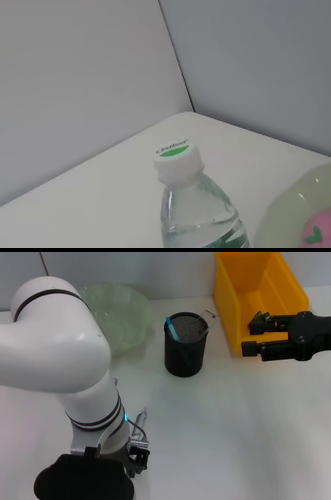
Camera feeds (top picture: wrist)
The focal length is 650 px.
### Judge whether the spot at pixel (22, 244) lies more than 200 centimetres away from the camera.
no

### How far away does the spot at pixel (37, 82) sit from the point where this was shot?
88.2 centimetres

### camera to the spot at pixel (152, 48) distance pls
95.0 centimetres

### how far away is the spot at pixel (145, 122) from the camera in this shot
97.5 centimetres

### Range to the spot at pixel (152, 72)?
96.0 centimetres

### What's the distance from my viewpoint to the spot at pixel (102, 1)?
89.8 centimetres

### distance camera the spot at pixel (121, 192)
81.1 centimetres

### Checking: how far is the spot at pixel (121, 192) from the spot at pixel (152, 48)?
24.3 centimetres

